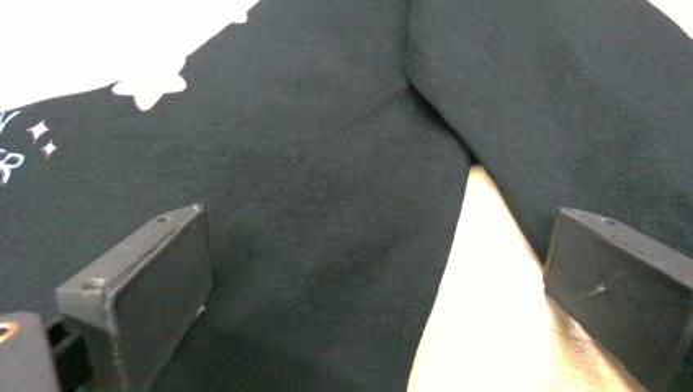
<question>how much further is the spot at (433, 18) than the spot at (206, 250) from the cam
Answer in a sentence.</question>
<answer>Along the optical axis, the spot at (433, 18) is offset behind the spot at (206, 250) by 1.8 inches.</answer>
<question>I wonder if the spot at (615, 131) is further away from the camera than the spot at (234, 327).</question>
<answer>yes</answer>
<question>Tell me the distance from the viewpoint to the spot at (340, 200). Answer in a sentence.</question>
<answer>As far as I can tell, the spot at (340, 200) is 3.7 inches from the camera.</answer>
<question>Where along the depth axis is the spot at (474, 285), counting from the camera? Answer in a sentence.</question>
<answer>Along the camera's viewing axis, the spot at (474, 285) is 3.4 inches out.</answer>
